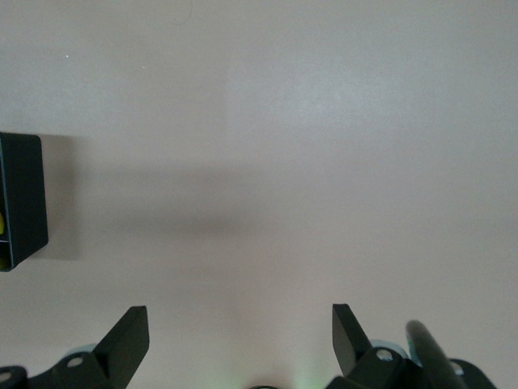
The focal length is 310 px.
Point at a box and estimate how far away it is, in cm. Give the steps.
Position in the image: (23, 199)
Edge pixels: (24, 134), (24, 260)
Size in the image = 260 − 134 = 126 px
True size ≈ 22.5 cm
Depth = focal length × true size ÷ size in the image = 310 × 22.5 ÷ 126 = 55.4 cm
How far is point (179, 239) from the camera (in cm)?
62.4
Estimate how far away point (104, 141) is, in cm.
58.8
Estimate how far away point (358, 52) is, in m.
0.54
